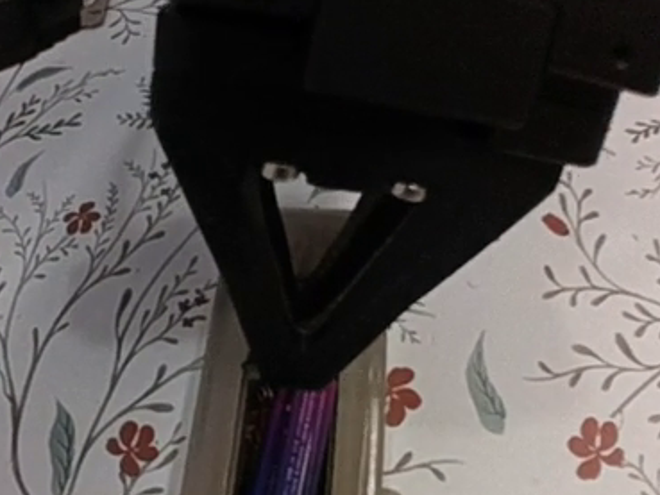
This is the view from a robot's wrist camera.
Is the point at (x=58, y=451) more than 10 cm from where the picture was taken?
yes
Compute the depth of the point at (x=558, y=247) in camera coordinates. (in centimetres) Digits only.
20.0
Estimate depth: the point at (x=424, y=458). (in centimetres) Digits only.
15.9
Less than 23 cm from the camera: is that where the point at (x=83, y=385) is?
yes
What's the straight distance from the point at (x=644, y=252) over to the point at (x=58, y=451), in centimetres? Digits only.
20.2
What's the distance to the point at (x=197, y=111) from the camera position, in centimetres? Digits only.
8.9
